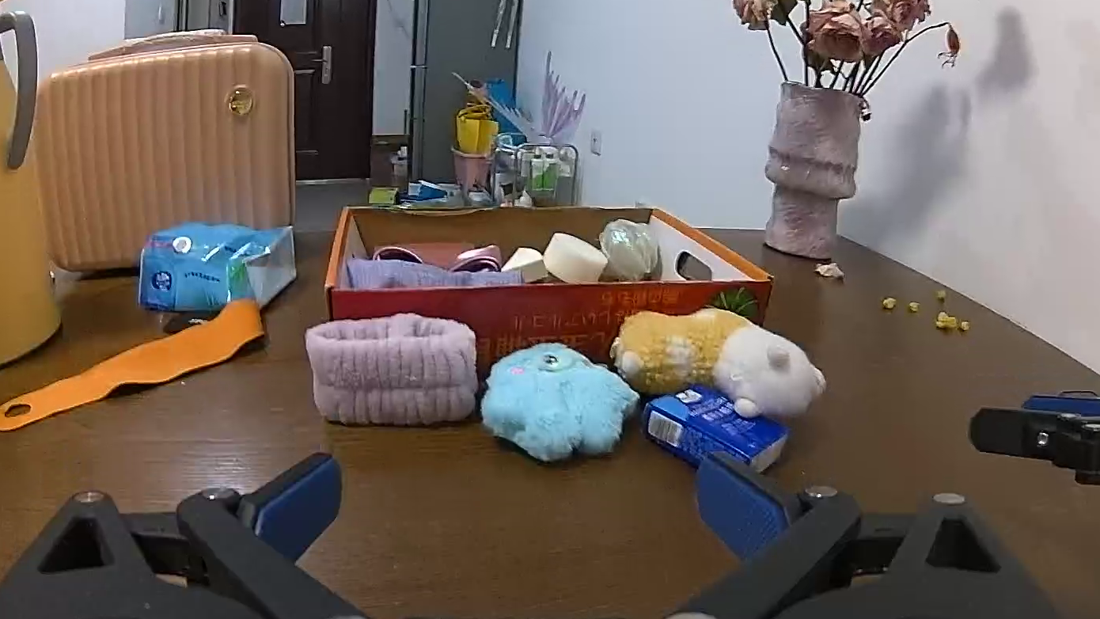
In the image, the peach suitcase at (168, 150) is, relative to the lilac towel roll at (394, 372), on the left.
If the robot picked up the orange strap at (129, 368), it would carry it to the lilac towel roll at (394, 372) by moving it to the right in the frame.
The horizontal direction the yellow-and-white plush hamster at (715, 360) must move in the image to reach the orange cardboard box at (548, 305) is left.
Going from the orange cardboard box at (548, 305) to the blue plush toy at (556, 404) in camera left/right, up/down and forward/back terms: 0.2cm to the right, 5.6cm down and 6.3cm back.
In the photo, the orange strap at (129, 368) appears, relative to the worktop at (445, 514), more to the left.
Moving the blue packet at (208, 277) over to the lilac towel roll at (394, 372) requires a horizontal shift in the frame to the right.
